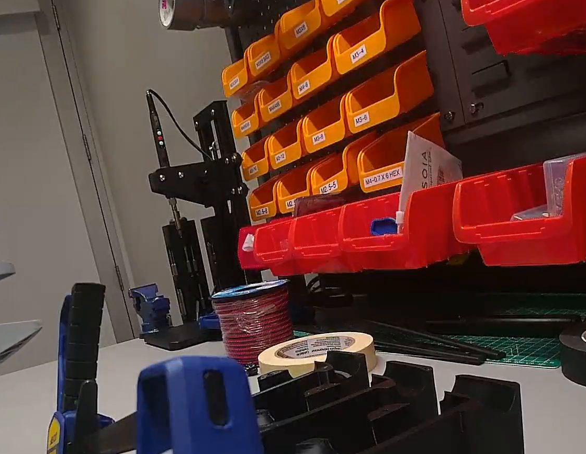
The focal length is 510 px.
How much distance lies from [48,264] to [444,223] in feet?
7.039

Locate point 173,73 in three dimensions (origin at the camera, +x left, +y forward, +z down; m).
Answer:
(0.349, 1.573, -0.472)

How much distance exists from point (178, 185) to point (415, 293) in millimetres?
402

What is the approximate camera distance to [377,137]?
2.336 feet

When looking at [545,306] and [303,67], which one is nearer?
[545,306]

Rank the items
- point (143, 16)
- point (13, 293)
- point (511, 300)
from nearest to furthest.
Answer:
point (511, 300)
point (143, 16)
point (13, 293)

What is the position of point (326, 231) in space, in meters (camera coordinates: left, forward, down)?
(-0.045, 0.664, 0.003)

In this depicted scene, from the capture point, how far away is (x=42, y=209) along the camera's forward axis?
2258 mm

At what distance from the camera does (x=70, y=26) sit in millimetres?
2381

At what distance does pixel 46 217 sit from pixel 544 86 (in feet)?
7.233

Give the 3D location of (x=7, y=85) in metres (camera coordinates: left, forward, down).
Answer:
(1.282, 2.235, -0.686)

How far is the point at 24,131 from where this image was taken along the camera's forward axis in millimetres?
2255

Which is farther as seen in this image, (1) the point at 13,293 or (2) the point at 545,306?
(1) the point at 13,293

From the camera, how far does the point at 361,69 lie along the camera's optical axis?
728 mm

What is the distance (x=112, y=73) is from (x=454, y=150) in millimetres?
1719

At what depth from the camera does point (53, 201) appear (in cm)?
228.9

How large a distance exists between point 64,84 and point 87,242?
0.756 meters

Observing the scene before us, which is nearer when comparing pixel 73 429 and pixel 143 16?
pixel 73 429

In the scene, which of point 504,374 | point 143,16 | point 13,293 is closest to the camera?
point 504,374

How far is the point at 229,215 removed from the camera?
92.8cm

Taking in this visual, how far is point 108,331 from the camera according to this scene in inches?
91.76

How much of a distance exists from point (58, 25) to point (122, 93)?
2.433 feet

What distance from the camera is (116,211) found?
7.850 ft
